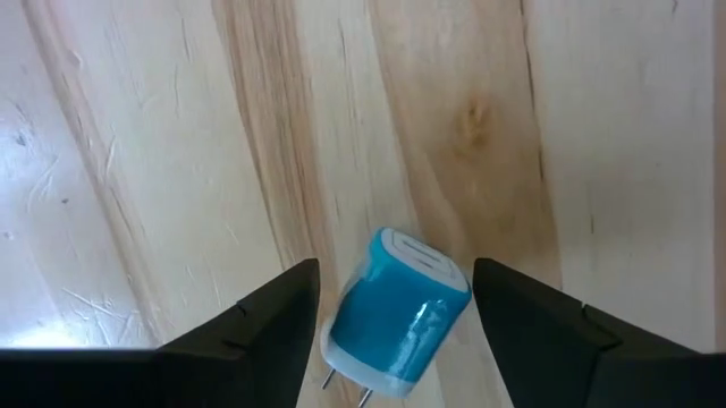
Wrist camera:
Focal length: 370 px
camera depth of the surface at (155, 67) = 107 millimetres
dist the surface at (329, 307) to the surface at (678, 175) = 110 millimetres
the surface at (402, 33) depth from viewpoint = 99 millimetres
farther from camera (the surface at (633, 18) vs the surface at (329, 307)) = the surface at (329, 307)
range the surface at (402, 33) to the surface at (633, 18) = 59 millimetres
